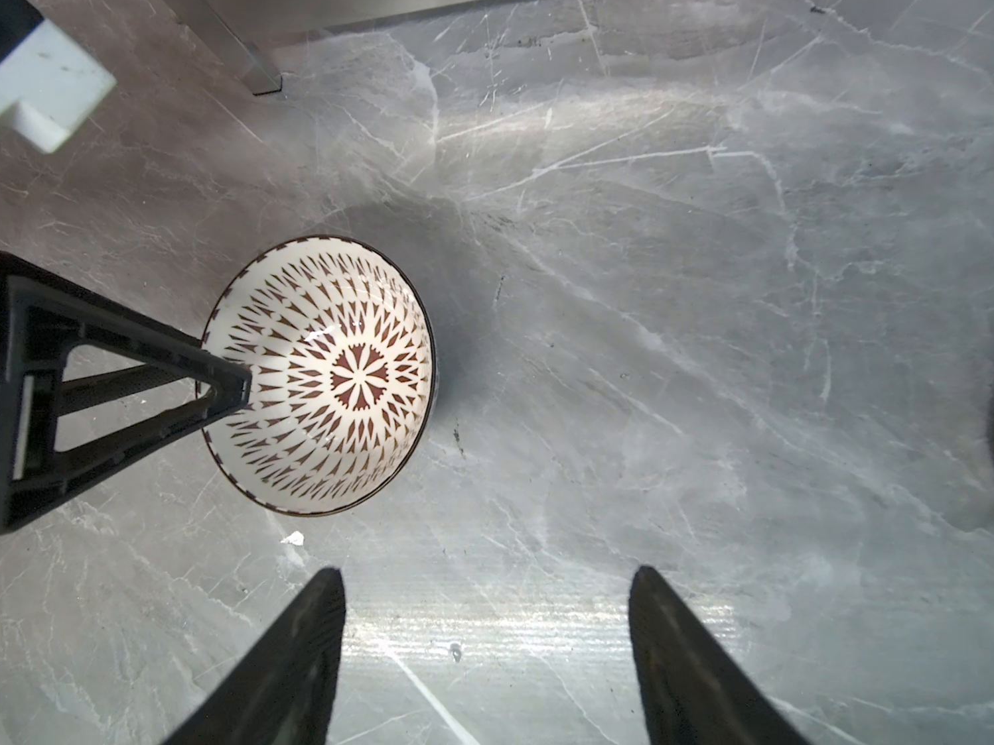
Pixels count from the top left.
Query: lateral delta fingertips to the white lattice bowl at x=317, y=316
Roughly is fine. Answer in a sentence.
Result: It's 9 cm to the left.
Query: Along the approach direction, how far must the gripper still advance to reach the white lattice bowl? Roughly is fine. Tell me briefly.
Result: Approx. 15 cm.
